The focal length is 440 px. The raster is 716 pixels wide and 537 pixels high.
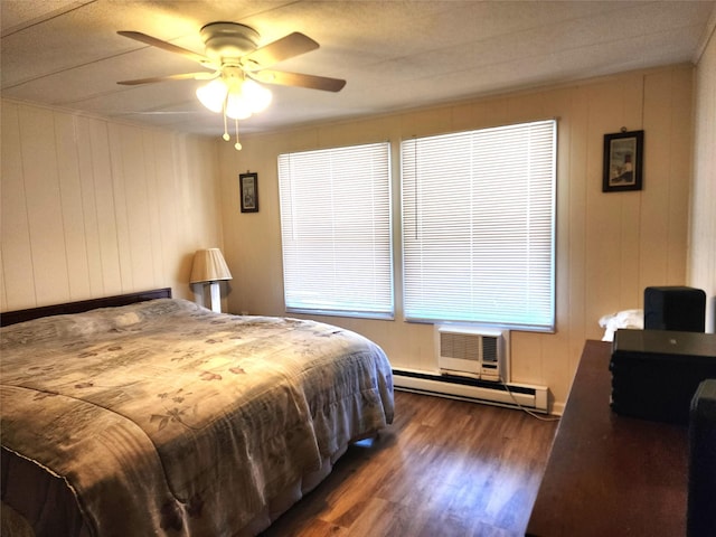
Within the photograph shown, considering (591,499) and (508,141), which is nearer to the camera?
(591,499)

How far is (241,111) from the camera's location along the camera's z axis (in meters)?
2.03

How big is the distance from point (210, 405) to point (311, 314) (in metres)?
2.40

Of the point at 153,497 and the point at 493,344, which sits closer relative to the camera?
the point at 153,497

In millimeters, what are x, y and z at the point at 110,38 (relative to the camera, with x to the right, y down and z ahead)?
(-1162, -1078, 2049)

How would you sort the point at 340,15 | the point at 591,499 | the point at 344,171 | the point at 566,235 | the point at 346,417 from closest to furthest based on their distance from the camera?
the point at 591,499 → the point at 340,15 → the point at 346,417 → the point at 566,235 → the point at 344,171

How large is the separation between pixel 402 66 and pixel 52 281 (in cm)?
279

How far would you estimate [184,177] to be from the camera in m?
4.07

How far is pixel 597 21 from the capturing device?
202cm

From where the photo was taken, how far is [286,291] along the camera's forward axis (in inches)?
166

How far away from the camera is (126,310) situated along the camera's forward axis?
319cm

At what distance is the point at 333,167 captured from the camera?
383 cm

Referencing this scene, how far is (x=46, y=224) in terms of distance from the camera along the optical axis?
305 cm

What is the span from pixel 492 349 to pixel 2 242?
3417 mm

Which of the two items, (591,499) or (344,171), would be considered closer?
(591,499)

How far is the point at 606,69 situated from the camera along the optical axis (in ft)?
8.87

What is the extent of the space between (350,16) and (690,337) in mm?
1772

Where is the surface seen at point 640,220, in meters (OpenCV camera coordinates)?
(1.82, -0.31, 2.81)

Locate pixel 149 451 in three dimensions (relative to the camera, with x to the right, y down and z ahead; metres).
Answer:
(-0.70, 0.61, 1.46)

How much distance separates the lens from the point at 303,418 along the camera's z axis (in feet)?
6.86

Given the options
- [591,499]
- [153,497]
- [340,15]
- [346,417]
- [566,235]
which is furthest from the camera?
[566,235]

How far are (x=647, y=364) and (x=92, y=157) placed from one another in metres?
3.71

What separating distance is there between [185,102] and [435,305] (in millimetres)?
2416
